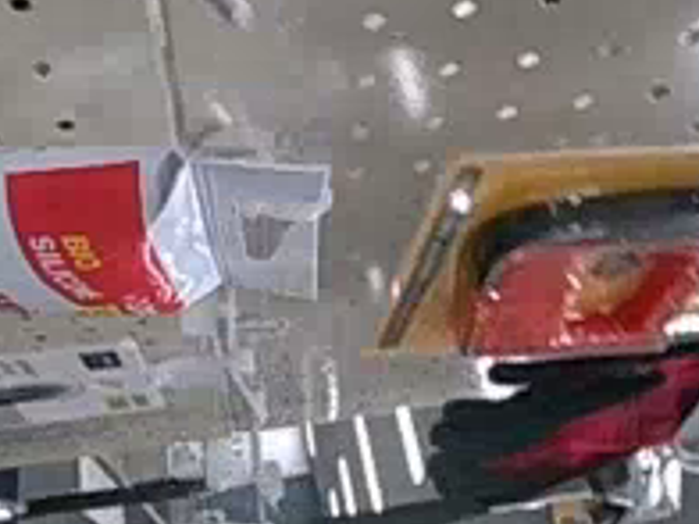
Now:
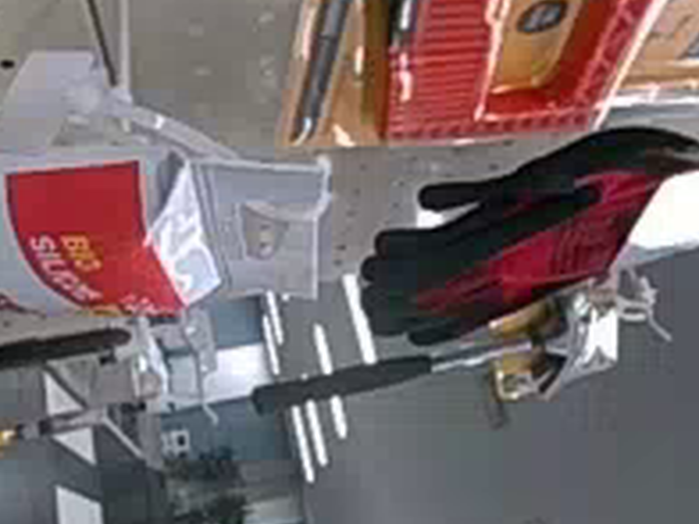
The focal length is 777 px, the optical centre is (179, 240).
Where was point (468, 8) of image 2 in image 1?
[550, 273]
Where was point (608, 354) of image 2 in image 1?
[670, 501]
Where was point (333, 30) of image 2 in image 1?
[427, 277]
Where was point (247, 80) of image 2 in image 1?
[327, 257]
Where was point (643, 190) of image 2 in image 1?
out of view
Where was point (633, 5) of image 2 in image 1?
[698, 269]
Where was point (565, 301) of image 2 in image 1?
[625, 454]
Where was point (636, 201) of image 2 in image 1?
out of view
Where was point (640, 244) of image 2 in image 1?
out of view
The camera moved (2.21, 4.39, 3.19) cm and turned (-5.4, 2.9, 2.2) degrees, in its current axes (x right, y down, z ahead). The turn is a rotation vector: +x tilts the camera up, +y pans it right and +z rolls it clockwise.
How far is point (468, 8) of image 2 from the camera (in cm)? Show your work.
In image 1: (550, 273)
Lens distortion: small
Without the rotation = (550, 273) rotated by (5.4, -2.9, -2.2) degrees = (503, 187)
Shift in y = 187 − 8 = 179 px
Pixels from centre = 187 − 240 = -53 px
Depth = (focal length × move down − pixels from centre × move ahead) / shift = (777 × 4.39 − (-53) × 3.19) / 179 = (3411.03 − (-169.07)) / 179 = 3580.1 / 179 = 20.0 cm
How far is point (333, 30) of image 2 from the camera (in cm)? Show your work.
In image 1: (427, 277)
Lens distortion: small
Without the rotation = (427, 277) rotated by (5.4, -2.9, -2.2) degrees = (384, 195)
Shift in y = 195 − 30 = 165 px
Pixels from centre = 195 − 240 = -45 px
Depth = (focal length × move down − pixels from centre × move ahead) / shift = (777 × 4.39 − (-45) × 3.19) / 165 = (3411.03 − (-143.55)) / 165 = 3554.58 / 165 = 21.5 cm
